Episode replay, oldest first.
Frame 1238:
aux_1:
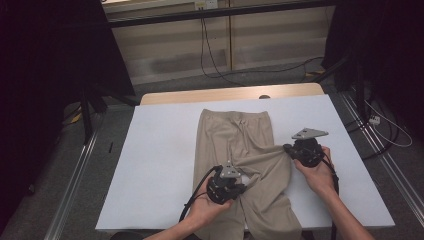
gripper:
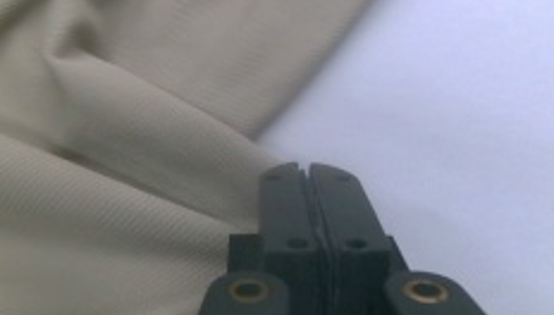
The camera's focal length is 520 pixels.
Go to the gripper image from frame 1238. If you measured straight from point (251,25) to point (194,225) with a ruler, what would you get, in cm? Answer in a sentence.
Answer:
The direct distance between point (251,25) and point (194,225) works out to 8.6 centimeters.
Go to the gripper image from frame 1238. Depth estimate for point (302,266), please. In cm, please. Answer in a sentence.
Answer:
The distance from the camera to point (302,266) comes out to 7.7 centimeters.
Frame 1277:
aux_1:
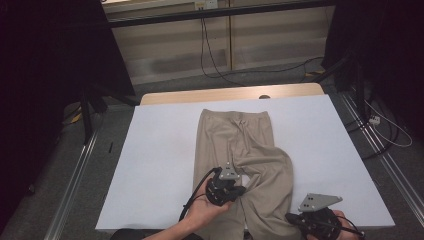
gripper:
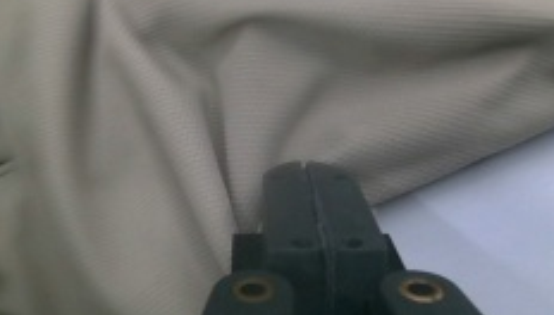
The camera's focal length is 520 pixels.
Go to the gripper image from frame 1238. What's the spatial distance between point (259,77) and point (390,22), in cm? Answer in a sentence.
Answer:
The actual distance between point (259,77) and point (390,22) is close to 6.2 centimeters.
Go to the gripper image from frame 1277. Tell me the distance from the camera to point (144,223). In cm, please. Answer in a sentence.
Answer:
Point (144,223) is at a depth of 9.7 centimeters.
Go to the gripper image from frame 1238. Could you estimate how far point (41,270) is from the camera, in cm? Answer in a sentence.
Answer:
Seen from the camera, point (41,270) lies at a depth of 10.1 centimeters.
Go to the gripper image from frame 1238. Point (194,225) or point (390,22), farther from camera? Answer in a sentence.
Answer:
Comparing point (390,22) and point (194,225), the more distant object is point (390,22).
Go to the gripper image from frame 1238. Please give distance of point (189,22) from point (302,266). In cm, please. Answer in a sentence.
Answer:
Point (302,266) lies at a distance from point (189,22) of about 11.4 centimeters.
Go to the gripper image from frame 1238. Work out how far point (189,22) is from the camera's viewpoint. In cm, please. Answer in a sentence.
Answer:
The estimated depth of point (189,22) from the camera is 16.9 centimeters.
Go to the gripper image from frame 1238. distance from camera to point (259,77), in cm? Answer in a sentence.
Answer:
The camera sees point (259,77) at a depth of 15.7 centimeters.
